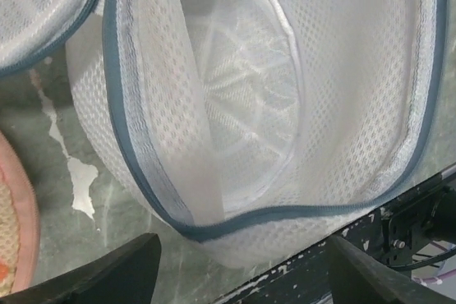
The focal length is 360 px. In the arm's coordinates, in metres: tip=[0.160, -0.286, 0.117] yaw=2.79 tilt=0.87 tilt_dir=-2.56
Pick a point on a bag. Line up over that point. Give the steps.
Bag: pixel (254, 102)
Going straight down, the gripper lands at: (153, 193)
Gap right in the picture ≈ 0.079 m
Gap up in the picture ≈ 0.061 m
Picture right, in the arm's axes = (cos(yaw), sin(yaw)) = (cos(2.79), sin(2.79)) = (-0.939, 0.344)
Picture up, in the arm's axes = (-sin(yaw), cos(yaw)) = (-0.344, -0.939)
Move = gap right × picture right + gap up × picture up = 0.079 × (-0.939, 0.344) + 0.061 × (-0.344, -0.939) = (-0.095, -0.030) m
Target = tip + move = (0.160, -0.286) + (-0.095, -0.030) = (0.065, -0.316) m
Distance to move = √((-0.095)² + (-0.030)²) = 0.100 m
Lined up already (within 0.02 m)? 0.100 ≥ 0.02, so no
